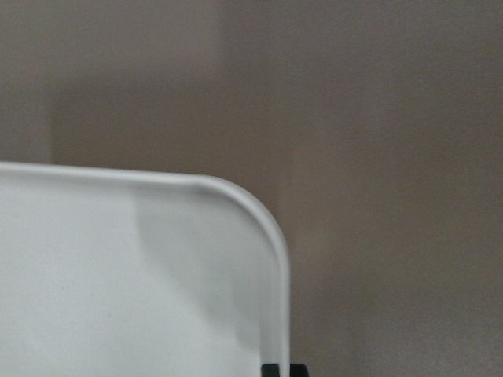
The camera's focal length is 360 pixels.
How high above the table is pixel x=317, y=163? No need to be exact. Its height is 0 centimeters.
